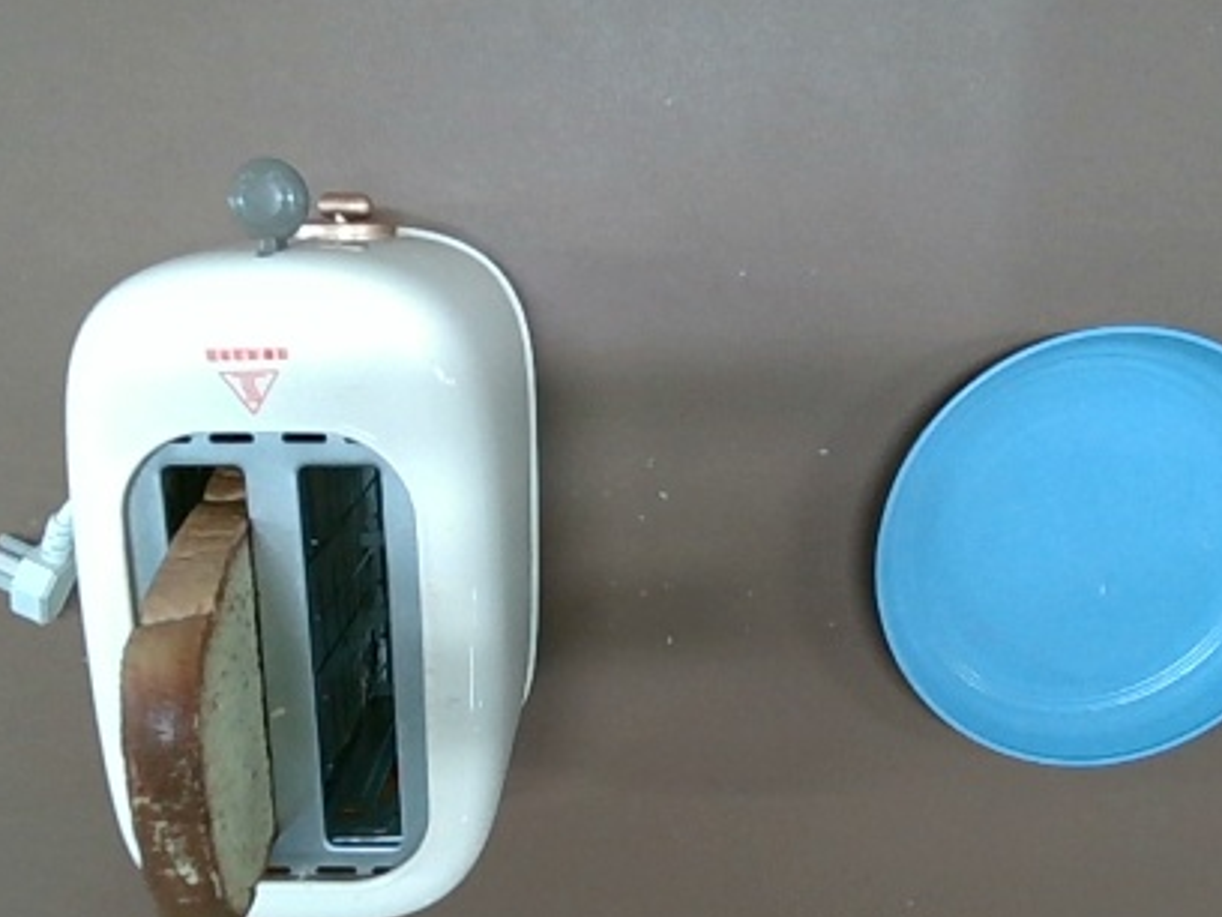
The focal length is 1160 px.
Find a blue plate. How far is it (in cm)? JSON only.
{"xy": [1103, 549], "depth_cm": 51.8}
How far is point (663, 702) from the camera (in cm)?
54.4
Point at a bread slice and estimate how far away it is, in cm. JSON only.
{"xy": [193, 660], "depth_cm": 29.9}
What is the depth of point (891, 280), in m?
0.493
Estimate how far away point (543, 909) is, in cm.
57.4
